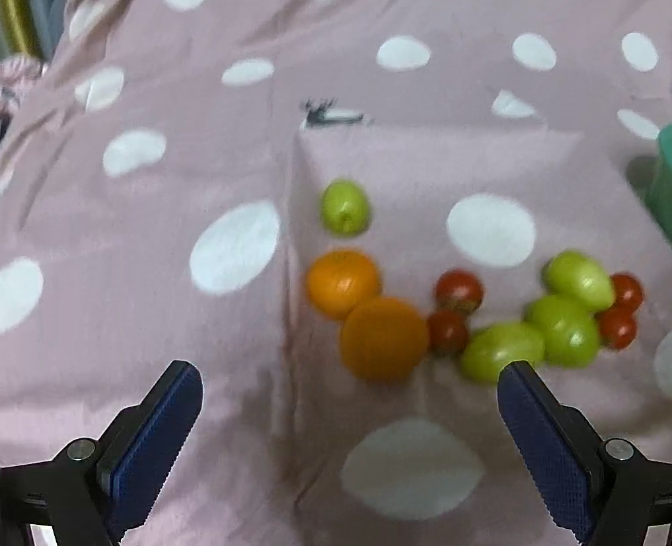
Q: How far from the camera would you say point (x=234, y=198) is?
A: approximately 0.288 m
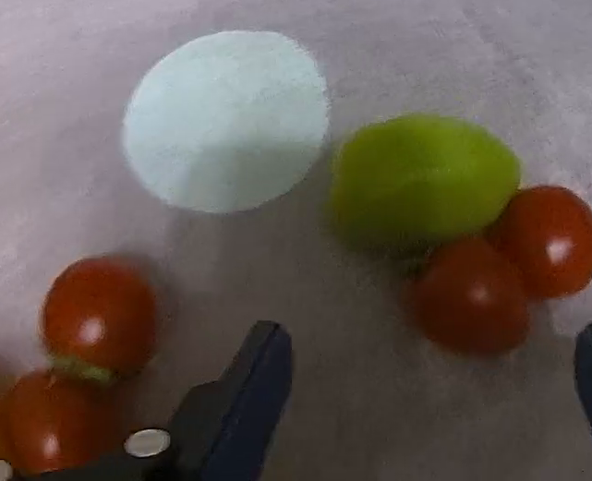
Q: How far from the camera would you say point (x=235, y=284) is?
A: approximately 0.153 m
